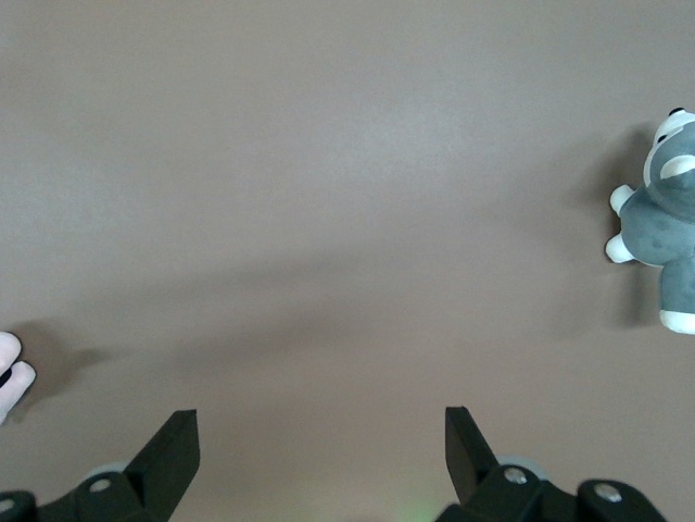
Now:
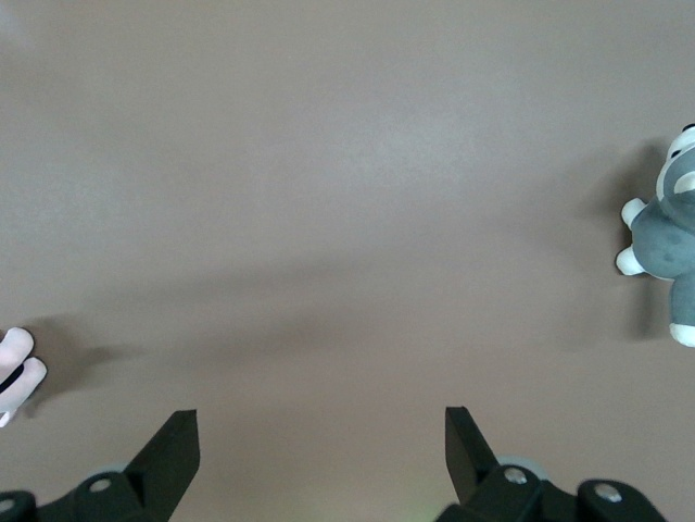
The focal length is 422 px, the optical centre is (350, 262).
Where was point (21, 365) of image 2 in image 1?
[8, 370]
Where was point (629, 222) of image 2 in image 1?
[617, 209]
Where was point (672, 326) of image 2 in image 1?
[662, 313]
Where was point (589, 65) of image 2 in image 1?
[574, 51]
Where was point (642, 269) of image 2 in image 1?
[631, 256]
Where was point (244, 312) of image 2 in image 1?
[233, 310]
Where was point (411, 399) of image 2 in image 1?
[402, 393]
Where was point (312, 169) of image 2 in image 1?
[296, 163]
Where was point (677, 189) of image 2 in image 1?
[663, 175]
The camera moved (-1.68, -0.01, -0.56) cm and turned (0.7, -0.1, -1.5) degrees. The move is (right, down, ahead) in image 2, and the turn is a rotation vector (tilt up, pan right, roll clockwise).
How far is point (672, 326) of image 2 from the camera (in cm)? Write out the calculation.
In image 1: (662, 313)
Lens distortion: small
Without the rotation = (662, 313) rotated by (-0.7, 0.1, 1.5) degrees = (662, 326)
Disparity in x = 662 - 672 = -10 px
Pixels from centre = 662 - 350 = 312 px
Depth = (focal length * move right - pixels from centre * move ahead) / disparity = (422 * (-1.68) - 312 * (-0.56)) / (-10) = (-708.96 - (-174.72)) / (-10) = -534.24 / (-10) = 53.4 cm
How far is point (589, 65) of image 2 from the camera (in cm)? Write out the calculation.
In image 1: (574, 51)
Lens distortion: small
Without the rotation = (574, 51) rotated by (-0.7, 0.1, 1.5) degrees = (579, 63)
Disparity in x = 579 - 589 = -10 px
Pixels from centre = 579 - 350 = 229 px
Depth = (focal length * move right - pixels from centre * move ahead) / disparity = (422 * (-1.68) - 229 * (-0.56)) / (-10) = (-708.96 - (-128.24)) / (-10) = -580.72 / (-10) = 58.1 cm
